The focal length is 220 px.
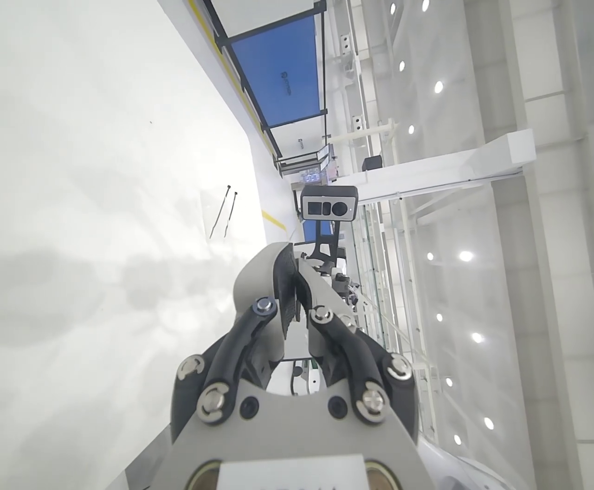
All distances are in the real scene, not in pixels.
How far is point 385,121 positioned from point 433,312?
3981mm

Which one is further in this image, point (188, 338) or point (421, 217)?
point (421, 217)

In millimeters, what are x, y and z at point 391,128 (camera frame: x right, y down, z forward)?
(1957, -2551, 4136)

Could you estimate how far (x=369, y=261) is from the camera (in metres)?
5.068

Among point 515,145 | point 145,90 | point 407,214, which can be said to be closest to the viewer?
point 145,90

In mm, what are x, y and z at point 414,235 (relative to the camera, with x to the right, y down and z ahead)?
(2554, -463, 4420)

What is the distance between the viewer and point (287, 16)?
1.659m

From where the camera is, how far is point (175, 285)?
27.8cm

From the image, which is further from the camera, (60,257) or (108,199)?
(108,199)

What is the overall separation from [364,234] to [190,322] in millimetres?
5184

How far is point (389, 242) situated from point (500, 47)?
11.346ft

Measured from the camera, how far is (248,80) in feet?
7.287

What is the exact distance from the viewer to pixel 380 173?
2.973 m

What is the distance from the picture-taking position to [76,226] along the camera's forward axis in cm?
17.3

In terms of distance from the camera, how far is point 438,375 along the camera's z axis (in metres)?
4.124

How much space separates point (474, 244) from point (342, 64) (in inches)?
157.76

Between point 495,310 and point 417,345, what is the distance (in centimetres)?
212.9

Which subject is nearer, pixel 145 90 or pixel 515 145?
pixel 145 90

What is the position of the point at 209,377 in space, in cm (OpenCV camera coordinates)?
(-2.5, 3.6, 6.3)

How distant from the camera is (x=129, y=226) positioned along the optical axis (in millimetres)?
223

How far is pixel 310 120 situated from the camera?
3115 mm

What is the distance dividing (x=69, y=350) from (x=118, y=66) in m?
0.298

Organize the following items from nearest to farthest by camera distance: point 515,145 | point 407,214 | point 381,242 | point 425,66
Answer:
point 515,145 → point 425,66 → point 407,214 → point 381,242
